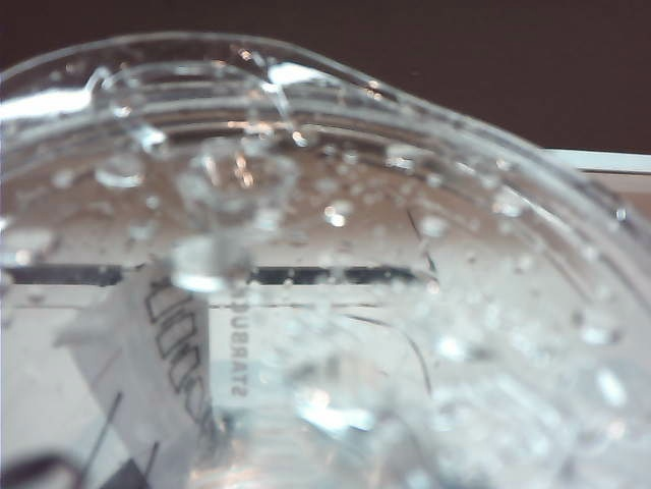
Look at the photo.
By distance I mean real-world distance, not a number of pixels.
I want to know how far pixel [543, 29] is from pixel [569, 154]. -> About 10.8cm.
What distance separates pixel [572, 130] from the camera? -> About 35.4cm.
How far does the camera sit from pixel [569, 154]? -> About 36.7cm.
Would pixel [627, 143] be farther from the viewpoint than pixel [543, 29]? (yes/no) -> Yes.
